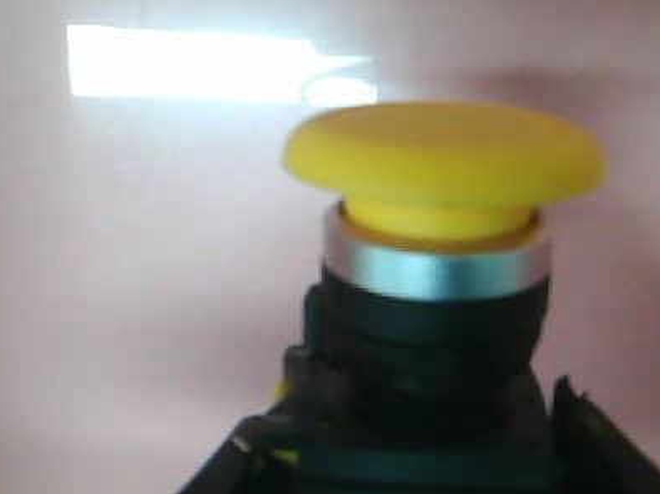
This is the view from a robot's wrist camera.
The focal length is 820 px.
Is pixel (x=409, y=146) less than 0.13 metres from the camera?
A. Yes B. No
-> A
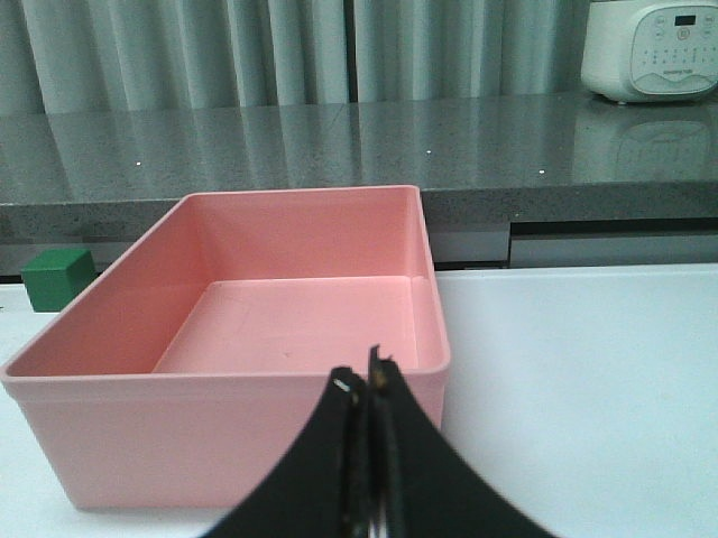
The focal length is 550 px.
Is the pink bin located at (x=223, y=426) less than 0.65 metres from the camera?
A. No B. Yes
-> B
